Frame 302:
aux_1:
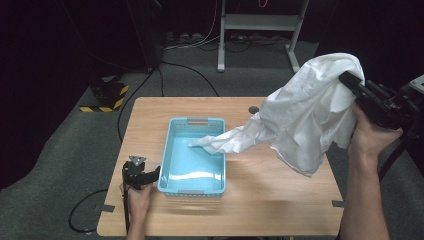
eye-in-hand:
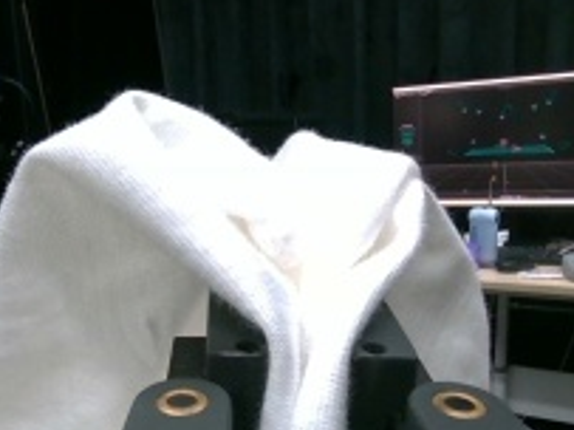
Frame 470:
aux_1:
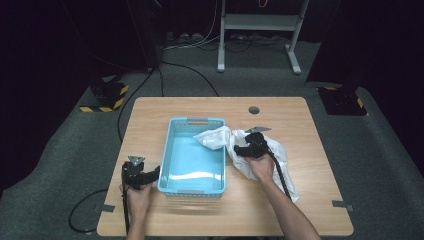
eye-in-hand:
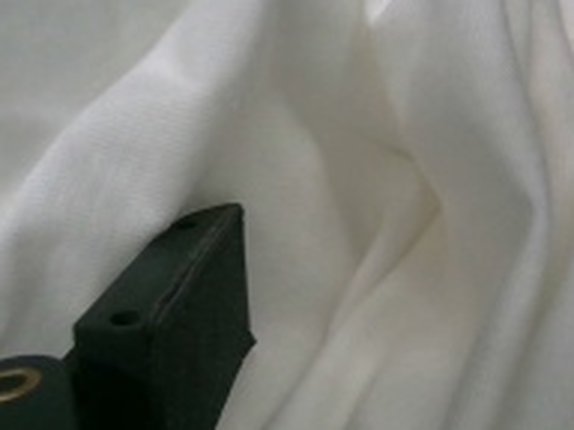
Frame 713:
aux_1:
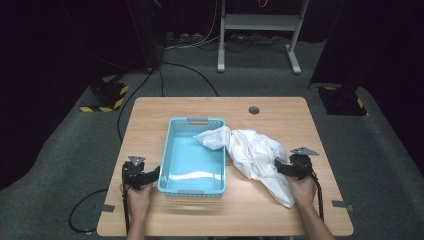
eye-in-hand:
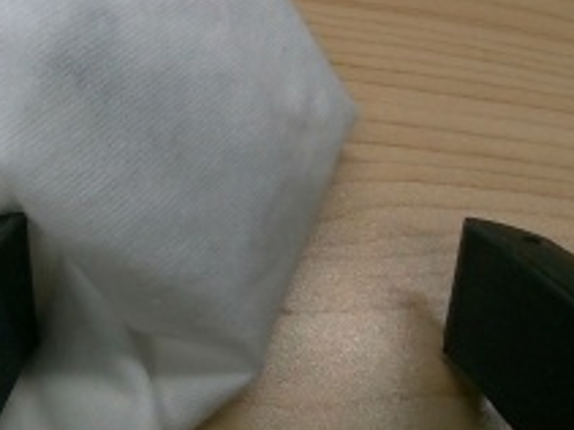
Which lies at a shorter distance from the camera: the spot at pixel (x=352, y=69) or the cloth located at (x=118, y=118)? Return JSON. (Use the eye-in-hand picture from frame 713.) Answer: {"result": "cloth located at (x=118, y=118)"}
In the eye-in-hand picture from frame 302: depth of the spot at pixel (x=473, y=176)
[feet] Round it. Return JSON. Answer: {"result_ft": 6}
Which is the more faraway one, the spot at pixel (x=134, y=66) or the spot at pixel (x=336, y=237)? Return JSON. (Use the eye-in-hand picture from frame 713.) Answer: {"result": "spot at pixel (x=336, y=237)"}
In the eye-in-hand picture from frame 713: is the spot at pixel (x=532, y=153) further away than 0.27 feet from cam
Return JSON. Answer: {"result": true}
